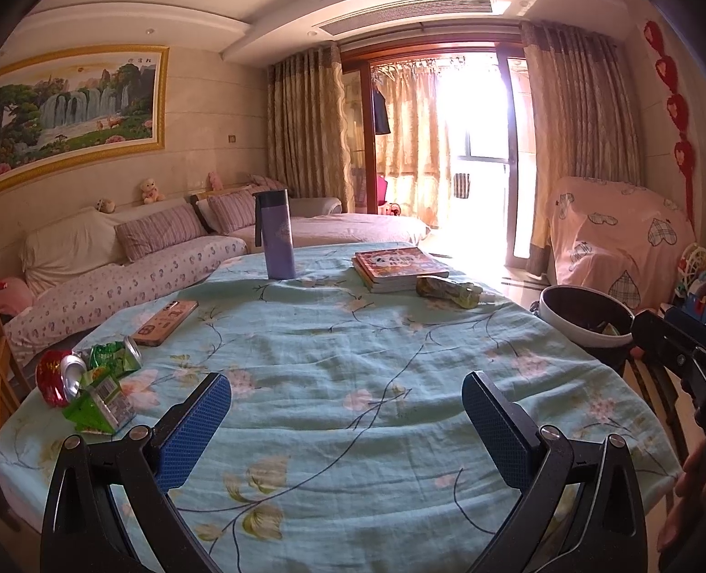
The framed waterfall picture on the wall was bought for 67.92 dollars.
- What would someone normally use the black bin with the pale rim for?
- It is normally used for holding rubbish.
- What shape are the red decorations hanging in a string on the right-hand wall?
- Heart-shaped
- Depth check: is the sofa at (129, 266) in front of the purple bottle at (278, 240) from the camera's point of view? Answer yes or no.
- no
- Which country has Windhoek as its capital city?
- Windhoek is the capital of Namibia.
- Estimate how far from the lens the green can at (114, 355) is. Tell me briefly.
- Approximately 0.28 m.
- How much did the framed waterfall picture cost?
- The framed waterfall picture cost 67.92 dollars.
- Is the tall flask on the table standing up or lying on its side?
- Standing upright
